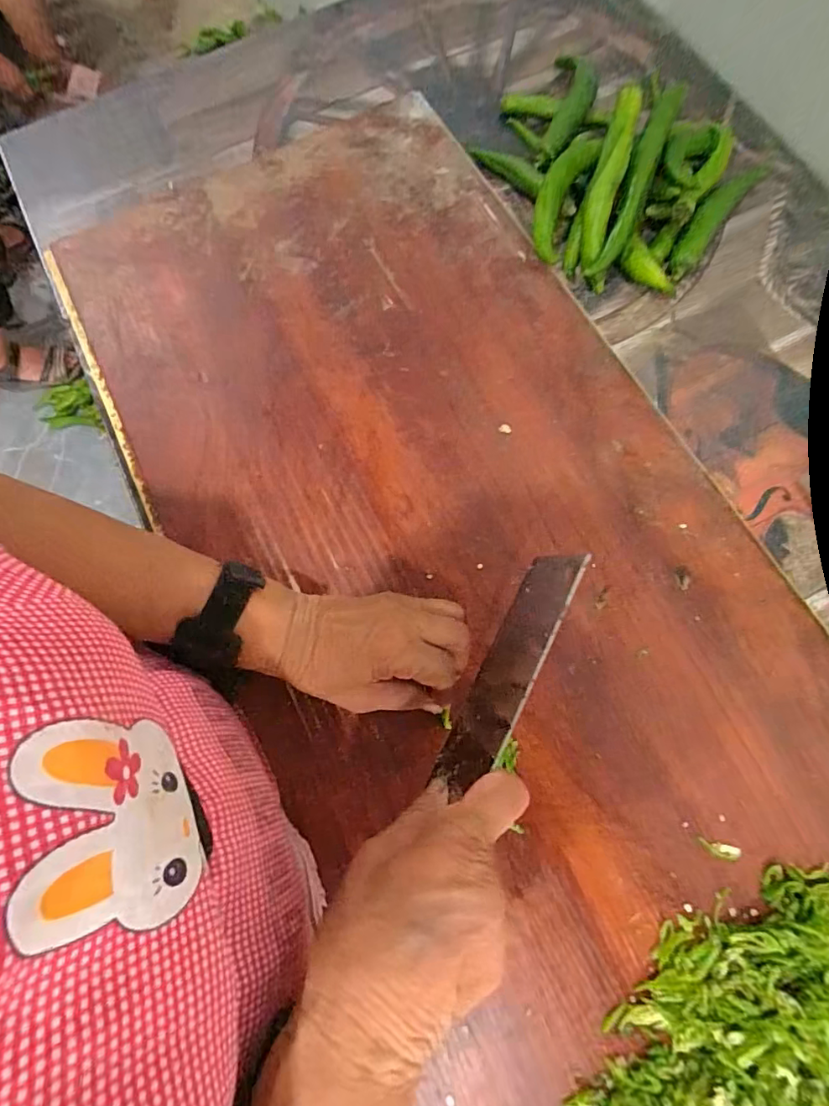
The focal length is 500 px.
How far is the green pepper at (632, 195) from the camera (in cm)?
43.4
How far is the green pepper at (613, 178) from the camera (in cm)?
44.1
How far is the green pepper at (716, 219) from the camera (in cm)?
46.3
